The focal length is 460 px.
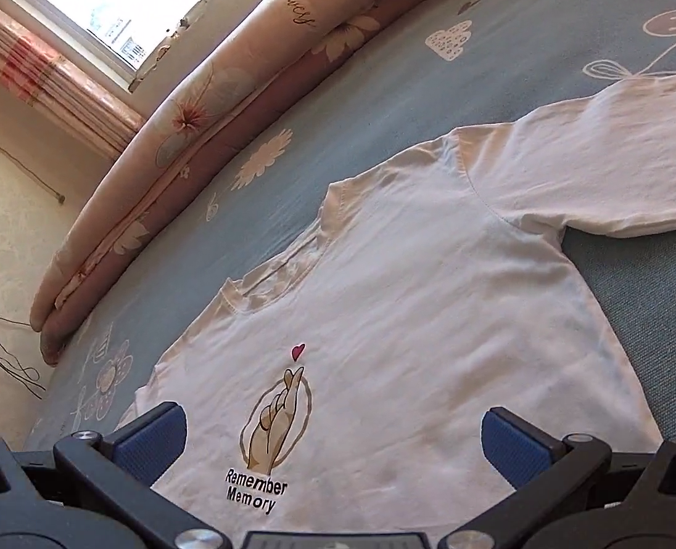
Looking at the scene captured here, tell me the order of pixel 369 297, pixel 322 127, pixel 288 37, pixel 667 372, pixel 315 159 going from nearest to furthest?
pixel 667 372 → pixel 369 297 → pixel 315 159 → pixel 322 127 → pixel 288 37

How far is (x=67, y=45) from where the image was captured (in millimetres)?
2122

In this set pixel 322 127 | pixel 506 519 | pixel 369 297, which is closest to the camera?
pixel 506 519

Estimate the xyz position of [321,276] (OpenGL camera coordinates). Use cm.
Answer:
(-1.5, -0.2, -40.7)

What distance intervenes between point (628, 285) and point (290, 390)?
0.246 meters

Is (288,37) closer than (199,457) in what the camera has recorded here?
No

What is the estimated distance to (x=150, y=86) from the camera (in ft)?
7.770

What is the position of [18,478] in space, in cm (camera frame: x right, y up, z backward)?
(-5.8, -3.6, -6.2)

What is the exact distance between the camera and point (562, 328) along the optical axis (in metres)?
0.208

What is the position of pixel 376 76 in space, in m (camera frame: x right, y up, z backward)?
(0.058, 0.301, -0.648)

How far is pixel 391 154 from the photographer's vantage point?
0.445 meters

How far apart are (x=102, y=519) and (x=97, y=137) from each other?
9.357ft

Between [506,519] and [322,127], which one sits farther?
[322,127]

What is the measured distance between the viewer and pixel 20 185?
86.06 inches

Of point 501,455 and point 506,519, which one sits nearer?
point 506,519

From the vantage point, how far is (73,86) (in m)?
2.154

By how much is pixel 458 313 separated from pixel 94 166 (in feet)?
9.521

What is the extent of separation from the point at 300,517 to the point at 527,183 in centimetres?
25.9

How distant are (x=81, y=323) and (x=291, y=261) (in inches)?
44.58

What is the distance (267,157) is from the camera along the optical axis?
0.771m

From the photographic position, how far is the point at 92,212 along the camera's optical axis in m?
1.101

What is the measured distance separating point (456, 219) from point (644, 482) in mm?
263

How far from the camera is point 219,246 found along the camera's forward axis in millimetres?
667
